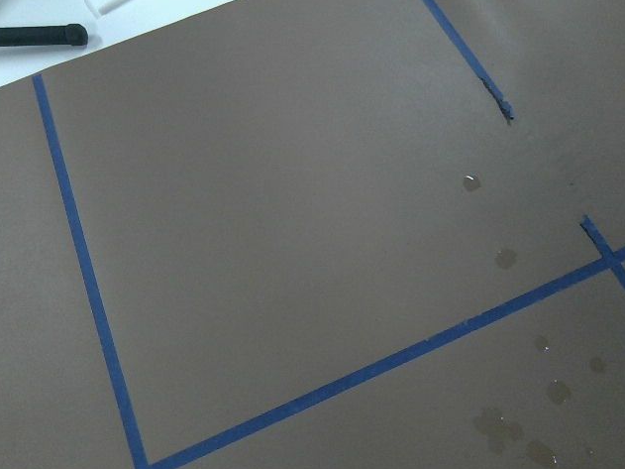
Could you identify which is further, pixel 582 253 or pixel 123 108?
pixel 123 108

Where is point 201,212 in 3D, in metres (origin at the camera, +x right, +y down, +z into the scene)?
(-0.099, -0.019, 0.410)

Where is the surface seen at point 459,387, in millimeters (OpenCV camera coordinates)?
(111, 116, 349)

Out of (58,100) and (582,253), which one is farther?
(58,100)

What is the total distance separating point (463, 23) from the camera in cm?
46.6

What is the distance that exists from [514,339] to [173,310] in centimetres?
27.4

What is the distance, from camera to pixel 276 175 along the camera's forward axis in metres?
0.42

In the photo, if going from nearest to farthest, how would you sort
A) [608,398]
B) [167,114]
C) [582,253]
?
[608,398] < [582,253] < [167,114]

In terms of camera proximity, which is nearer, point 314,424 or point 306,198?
point 314,424

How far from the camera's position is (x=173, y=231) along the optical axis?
40.5cm

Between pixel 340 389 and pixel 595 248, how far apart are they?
240mm

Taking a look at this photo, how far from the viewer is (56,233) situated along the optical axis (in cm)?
41.0

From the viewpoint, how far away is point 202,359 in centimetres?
36.6

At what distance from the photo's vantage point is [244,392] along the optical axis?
0.36 meters

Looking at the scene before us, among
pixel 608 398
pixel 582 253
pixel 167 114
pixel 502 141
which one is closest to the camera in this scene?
pixel 608 398

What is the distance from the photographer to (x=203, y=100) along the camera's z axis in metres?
0.45

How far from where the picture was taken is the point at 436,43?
1.509 ft

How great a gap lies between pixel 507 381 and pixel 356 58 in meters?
0.32

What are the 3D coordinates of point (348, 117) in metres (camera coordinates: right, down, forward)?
(0.034, -0.110, 0.436)

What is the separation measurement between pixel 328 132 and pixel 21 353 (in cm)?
32.3

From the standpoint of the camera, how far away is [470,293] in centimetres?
37.3

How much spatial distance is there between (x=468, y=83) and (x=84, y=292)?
1.302ft

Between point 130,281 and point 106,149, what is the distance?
135 millimetres
